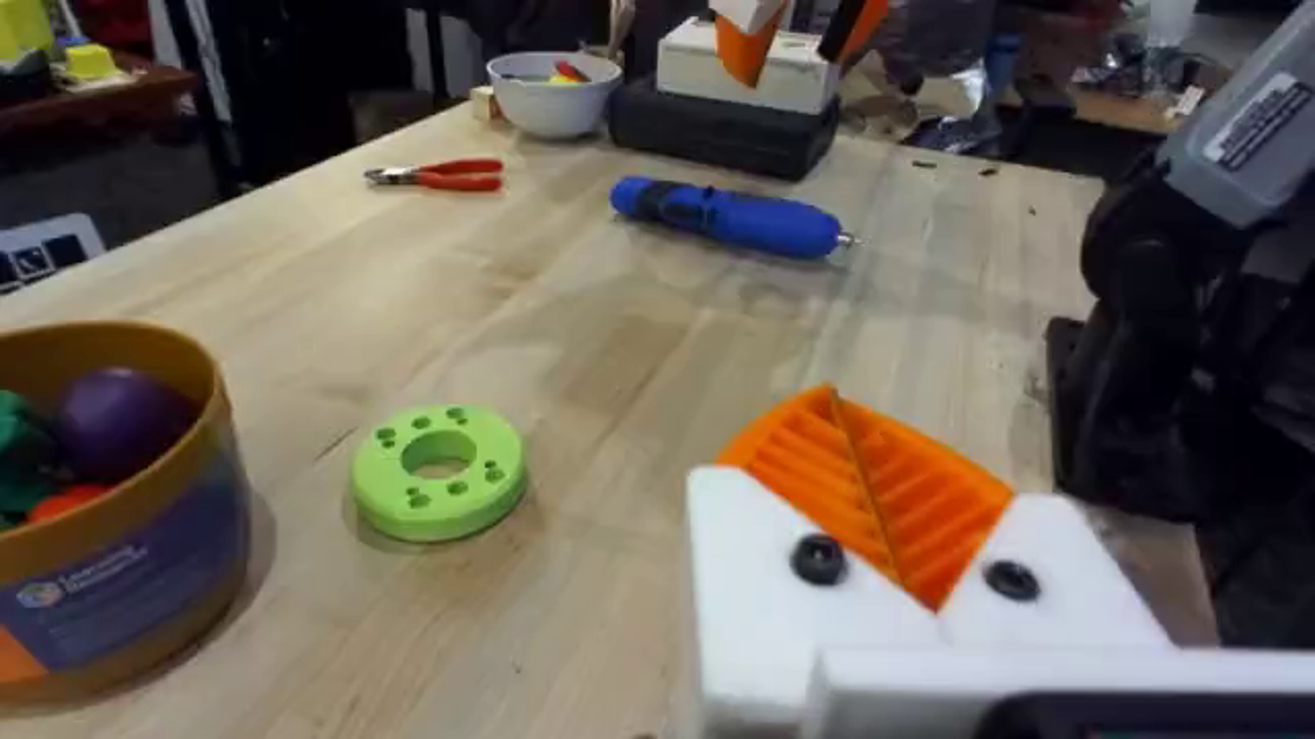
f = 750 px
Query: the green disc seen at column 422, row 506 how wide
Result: Around 3.4 inches, I'd say.
